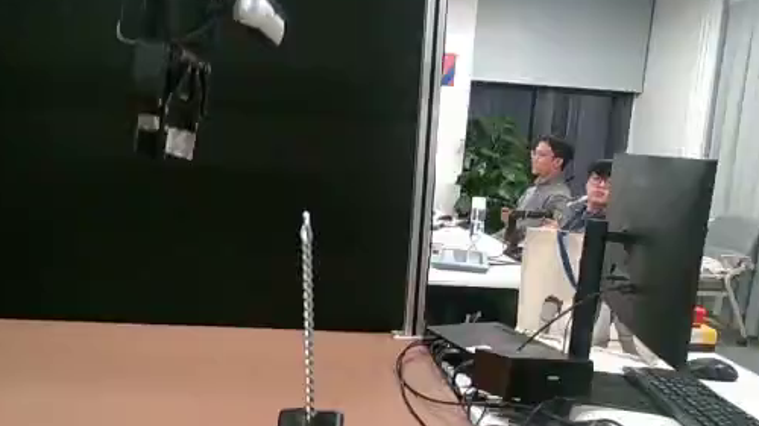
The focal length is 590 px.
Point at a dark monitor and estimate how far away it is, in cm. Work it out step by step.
Location: (659, 202)
Opposite edges: (640, 338), (666, 158)
Apparent size = √((666 − 640)² + (338 − 158)²) = 182 px
Real size ≈ 31.0 cm
Distance = focal length × real size ÷ apparent size = 590 × 31.0 ÷ 182 = 100.5 cm
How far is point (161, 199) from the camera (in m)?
1.290
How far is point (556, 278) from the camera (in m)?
1.450
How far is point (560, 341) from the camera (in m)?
1.356
